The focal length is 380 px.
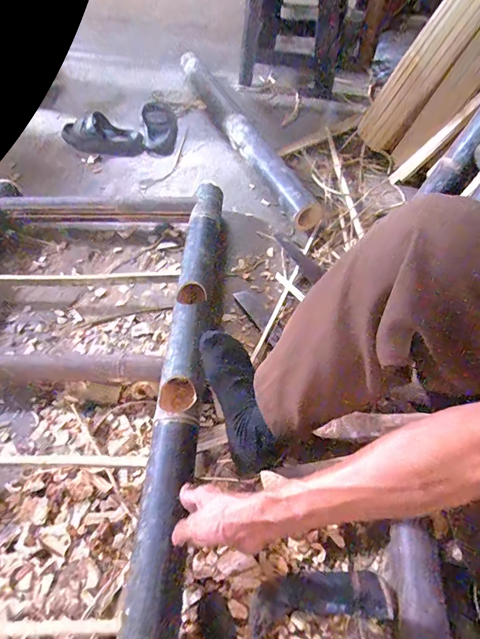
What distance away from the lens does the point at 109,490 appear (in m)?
0.59

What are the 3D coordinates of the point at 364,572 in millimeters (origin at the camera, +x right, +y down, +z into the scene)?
(173, 352, 530)

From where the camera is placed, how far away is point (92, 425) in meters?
0.65

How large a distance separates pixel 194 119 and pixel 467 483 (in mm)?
1223

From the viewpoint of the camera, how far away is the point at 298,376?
0.43 metres

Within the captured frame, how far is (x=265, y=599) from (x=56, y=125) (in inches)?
52.56

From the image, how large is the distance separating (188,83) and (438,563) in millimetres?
1473

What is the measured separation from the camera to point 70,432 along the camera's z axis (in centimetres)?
64.8

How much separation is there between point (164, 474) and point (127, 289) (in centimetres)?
44.2

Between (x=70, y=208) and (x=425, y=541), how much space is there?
968 mm

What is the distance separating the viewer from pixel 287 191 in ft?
3.12

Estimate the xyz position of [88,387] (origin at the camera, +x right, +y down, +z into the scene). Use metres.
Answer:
(-0.275, 0.124, 0.694)

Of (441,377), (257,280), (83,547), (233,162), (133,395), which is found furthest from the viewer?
(233,162)

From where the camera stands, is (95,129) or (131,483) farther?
(95,129)

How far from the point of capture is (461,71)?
69.0 centimetres

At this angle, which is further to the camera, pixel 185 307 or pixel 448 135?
pixel 448 135

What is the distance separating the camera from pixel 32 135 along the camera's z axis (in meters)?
1.17

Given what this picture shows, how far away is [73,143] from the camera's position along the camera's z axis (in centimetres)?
113.8

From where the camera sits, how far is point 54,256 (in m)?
0.88

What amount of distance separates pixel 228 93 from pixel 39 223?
0.78m

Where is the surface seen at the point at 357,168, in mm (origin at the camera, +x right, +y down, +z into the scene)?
(338, -435, 1097)

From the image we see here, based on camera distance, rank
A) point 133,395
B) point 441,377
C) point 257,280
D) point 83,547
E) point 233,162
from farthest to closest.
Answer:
1. point 233,162
2. point 257,280
3. point 133,395
4. point 83,547
5. point 441,377

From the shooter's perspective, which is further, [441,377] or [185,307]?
[185,307]
